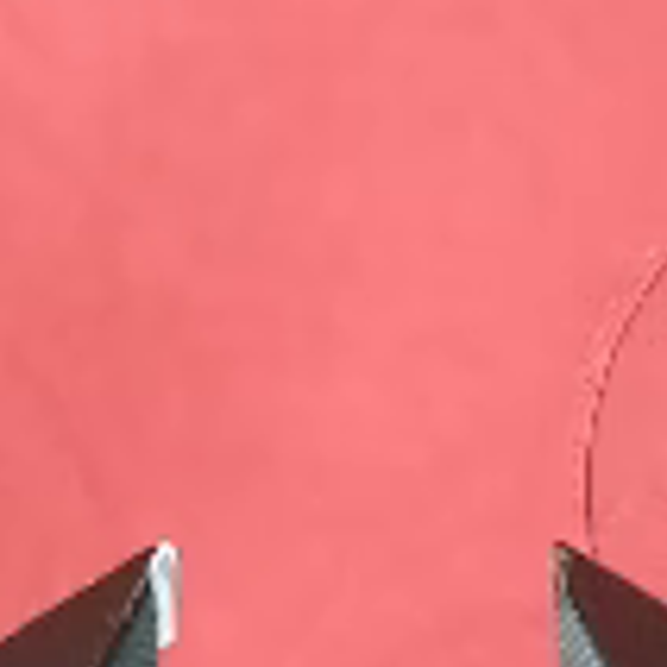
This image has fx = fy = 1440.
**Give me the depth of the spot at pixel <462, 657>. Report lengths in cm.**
37.8

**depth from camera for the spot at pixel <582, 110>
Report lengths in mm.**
373

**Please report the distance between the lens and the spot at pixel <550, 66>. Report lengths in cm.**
37.6

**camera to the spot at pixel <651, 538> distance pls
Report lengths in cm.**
36.7

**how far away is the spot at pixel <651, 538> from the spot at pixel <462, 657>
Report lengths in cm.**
5.8

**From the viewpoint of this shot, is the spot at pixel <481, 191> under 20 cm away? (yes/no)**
no

